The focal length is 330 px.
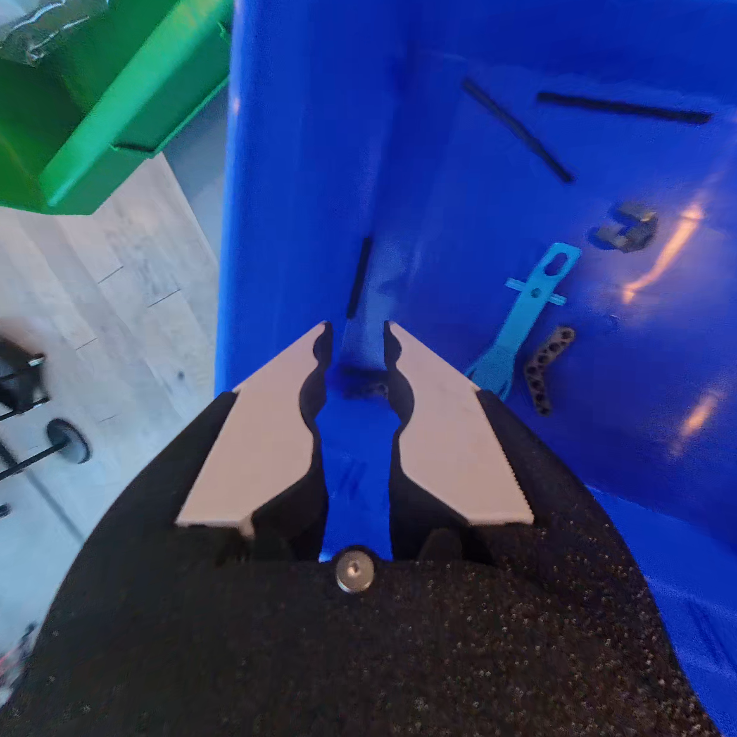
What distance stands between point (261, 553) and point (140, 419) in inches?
64.32

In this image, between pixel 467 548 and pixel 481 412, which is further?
pixel 481 412

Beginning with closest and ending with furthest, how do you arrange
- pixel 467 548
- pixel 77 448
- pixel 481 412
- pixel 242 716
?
pixel 242 716 → pixel 467 548 → pixel 481 412 → pixel 77 448

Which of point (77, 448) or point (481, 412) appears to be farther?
point (77, 448)

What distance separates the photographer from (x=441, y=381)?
0.100 m

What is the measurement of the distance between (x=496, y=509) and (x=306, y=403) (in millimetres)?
53

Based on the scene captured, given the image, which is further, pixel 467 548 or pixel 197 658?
pixel 467 548

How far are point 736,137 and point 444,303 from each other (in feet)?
0.423

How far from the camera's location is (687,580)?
162mm

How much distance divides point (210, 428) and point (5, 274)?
6.152ft

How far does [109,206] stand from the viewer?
1.035m

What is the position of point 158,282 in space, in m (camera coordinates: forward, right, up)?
(1.094, -0.699, 0.288)

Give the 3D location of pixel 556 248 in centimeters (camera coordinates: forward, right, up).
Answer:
(14.6, 8.3, 5.3)

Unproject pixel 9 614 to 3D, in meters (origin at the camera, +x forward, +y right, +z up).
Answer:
(2.731, -2.921, -1.999)

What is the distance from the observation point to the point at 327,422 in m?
0.197

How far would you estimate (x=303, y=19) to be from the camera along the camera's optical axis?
90mm

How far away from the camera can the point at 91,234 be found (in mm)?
1096

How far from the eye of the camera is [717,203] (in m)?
0.139

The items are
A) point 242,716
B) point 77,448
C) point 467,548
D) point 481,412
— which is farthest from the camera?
point 77,448

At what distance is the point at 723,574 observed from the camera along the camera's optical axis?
0.169 m

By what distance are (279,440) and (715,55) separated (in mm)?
183

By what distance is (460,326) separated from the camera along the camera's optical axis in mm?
187

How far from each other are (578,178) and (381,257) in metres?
0.098
